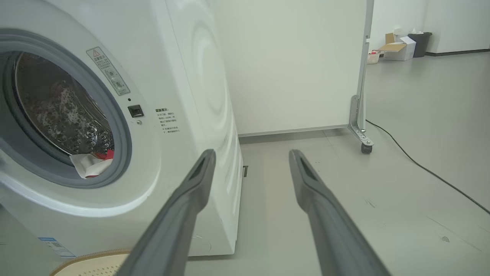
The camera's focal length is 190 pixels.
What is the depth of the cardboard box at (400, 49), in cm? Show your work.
Physical size ~ 40.4 cm
Opposite edges: (384, 45), (413, 52)
Size in the image = sqrt((413 - 384)**2 + (52 - 45)**2) = 30 px
Depth = focal length * physical size / size in the image = 190 * 40.4 / 30 = 255.9 cm
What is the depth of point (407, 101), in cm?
124.3
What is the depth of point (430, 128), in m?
0.923
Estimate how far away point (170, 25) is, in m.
0.273
